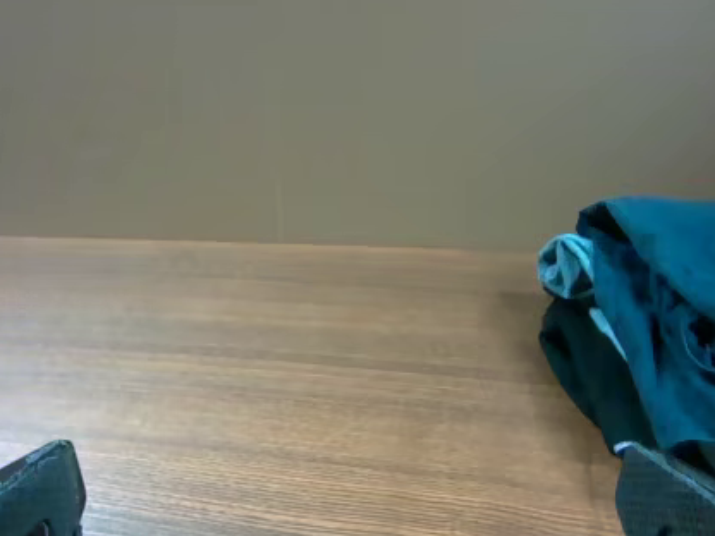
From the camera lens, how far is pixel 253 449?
1.183 feet

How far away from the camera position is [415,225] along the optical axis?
0.621 m

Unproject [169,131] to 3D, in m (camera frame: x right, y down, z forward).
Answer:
(-0.209, -0.152, 0.619)

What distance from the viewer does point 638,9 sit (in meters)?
0.488

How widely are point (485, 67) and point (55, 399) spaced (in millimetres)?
468

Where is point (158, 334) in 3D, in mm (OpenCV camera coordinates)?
(-174, 58, 491)

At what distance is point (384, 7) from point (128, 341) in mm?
383

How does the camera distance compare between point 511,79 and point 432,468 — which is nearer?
point 432,468

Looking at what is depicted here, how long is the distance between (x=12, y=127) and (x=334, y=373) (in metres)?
0.508

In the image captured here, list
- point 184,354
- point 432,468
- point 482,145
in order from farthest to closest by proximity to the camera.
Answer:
point 482,145 → point 184,354 → point 432,468

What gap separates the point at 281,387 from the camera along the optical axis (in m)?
0.417

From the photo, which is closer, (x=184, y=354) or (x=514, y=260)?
(x=184, y=354)

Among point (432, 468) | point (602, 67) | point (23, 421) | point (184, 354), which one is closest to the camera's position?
point (432, 468)

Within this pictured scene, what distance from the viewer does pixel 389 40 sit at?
536 mm

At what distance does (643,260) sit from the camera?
1.197 ft

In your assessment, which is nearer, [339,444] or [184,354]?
[339,444]

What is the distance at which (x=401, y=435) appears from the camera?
0.365 meters

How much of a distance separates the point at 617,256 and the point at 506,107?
0.741 ft

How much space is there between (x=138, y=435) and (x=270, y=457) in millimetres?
96

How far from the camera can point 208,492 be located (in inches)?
13.00

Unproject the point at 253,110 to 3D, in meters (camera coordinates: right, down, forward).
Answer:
(-0.110, -0.167, 0.592)

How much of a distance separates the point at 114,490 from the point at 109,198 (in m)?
0.430

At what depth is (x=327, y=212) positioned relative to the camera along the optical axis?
0.631 metres
